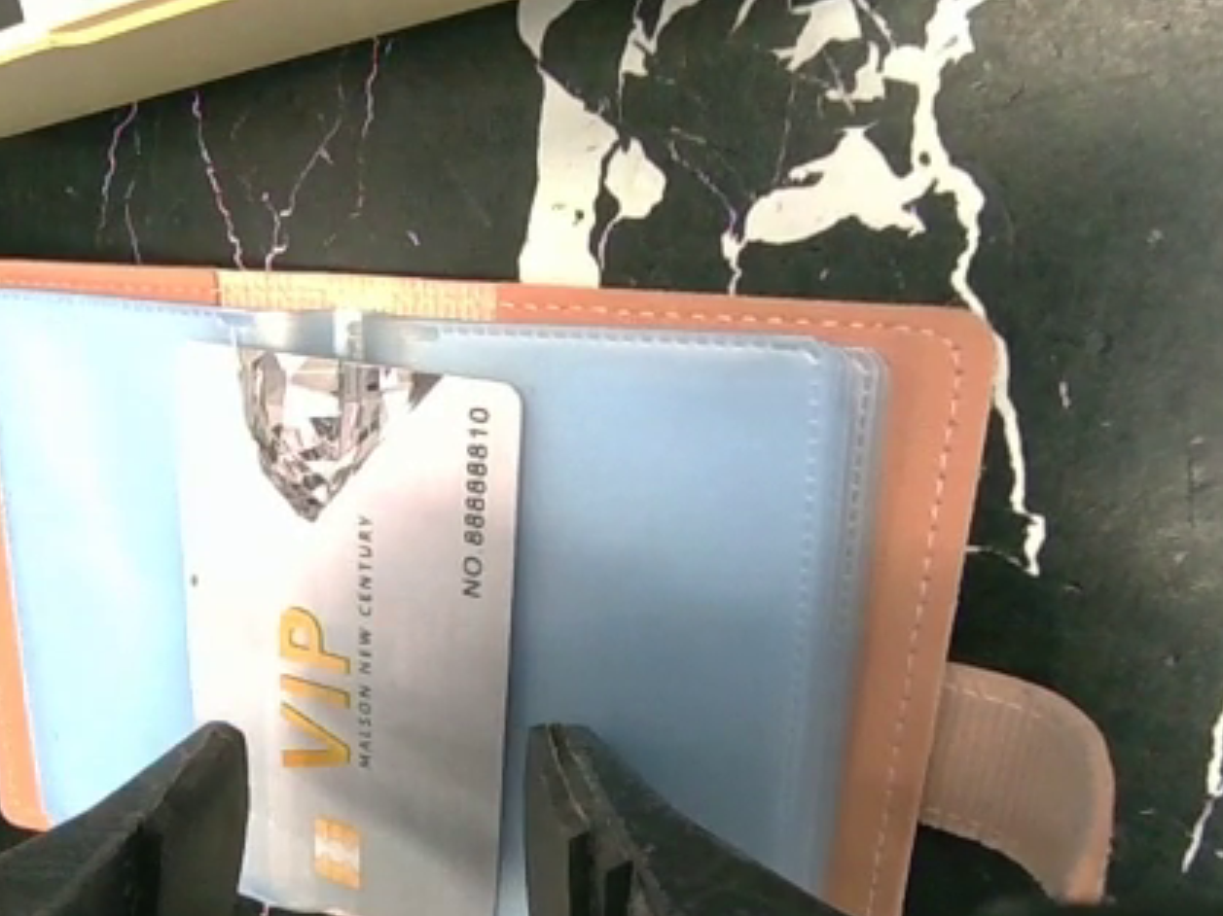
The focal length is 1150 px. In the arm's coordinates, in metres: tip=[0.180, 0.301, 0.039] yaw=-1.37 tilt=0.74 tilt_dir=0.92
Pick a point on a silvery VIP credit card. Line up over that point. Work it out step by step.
Silvery VIP credit card: pixel (357, 631)
Where the gripper would land: (445, 700)
Gap right in the image ≈ -0.014 m
Gap up in the image ≈ 0.008 m
Image right, in the arm's axes = (cos(yaw), sin(yaw)) = (cos(-1.37), sin(-1.37)) = (0.199, -0.980)
Image up, in the arm's axes = (-sin(yaw), cos(yaw)) = (0.980, 0.199)
Move = gap right × image right + gap up × image up = -0.014 × (0.199, -0.980) + 0.008 × (0.980, 0.199) = (0.005, 0.015) m
Goal = tip + move = (0.180, 0.301) + (0.005, 0.015) = (0.185, 0.316) m
Distance to move = √(0.005² + 0.015²) = 0.016 m
Lined up to begin with (within 0.02 m)? 0.016 < 0.02, so yes
